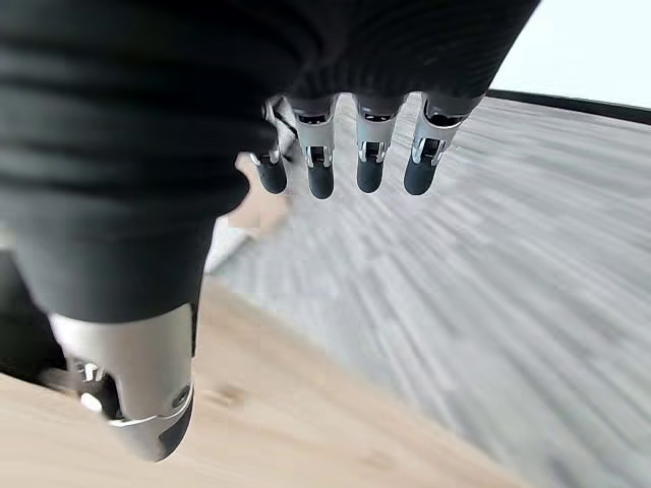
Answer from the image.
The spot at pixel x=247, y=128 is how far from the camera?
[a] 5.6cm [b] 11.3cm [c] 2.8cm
a
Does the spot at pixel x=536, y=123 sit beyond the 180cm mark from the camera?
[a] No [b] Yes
a
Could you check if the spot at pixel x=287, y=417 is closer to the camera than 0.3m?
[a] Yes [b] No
a
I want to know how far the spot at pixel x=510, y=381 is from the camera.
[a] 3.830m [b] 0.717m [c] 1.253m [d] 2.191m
b
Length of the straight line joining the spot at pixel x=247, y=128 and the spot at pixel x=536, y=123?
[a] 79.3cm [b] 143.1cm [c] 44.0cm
b
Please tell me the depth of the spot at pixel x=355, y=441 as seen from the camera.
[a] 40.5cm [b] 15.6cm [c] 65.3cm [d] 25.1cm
b
